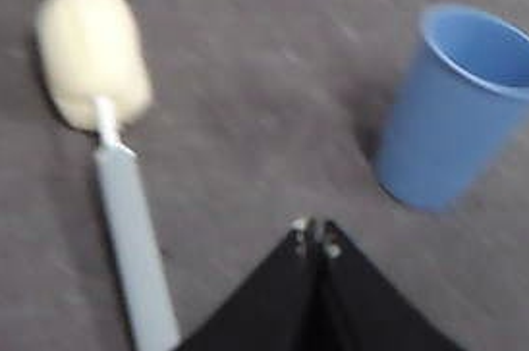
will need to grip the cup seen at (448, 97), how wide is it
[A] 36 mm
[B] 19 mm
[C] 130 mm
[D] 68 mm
D
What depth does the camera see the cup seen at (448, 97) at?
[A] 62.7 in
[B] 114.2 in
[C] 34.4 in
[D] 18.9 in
D
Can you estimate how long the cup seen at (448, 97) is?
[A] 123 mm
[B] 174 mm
A
